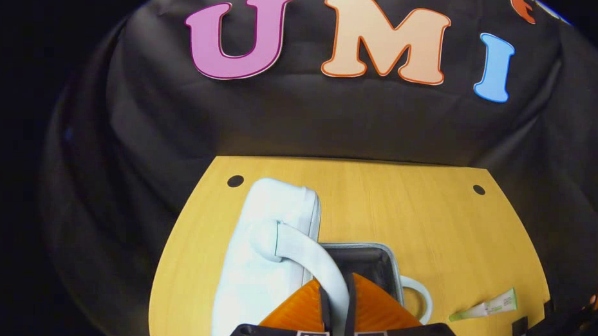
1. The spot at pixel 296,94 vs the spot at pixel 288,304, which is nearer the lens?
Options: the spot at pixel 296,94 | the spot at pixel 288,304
the spot at pixel 288,304
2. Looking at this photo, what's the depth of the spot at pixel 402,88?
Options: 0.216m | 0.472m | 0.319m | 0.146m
0.472m
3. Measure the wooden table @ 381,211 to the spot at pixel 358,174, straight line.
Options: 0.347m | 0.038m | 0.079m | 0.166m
0.166m
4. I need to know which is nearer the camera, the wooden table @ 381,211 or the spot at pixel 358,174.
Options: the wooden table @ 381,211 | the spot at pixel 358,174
the wooden table @ 381,211
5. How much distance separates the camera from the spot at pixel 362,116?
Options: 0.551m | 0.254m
0.551m
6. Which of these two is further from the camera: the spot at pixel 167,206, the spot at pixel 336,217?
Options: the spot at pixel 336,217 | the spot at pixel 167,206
the spot at pixel 167,206
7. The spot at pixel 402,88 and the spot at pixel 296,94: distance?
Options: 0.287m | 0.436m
0.287m
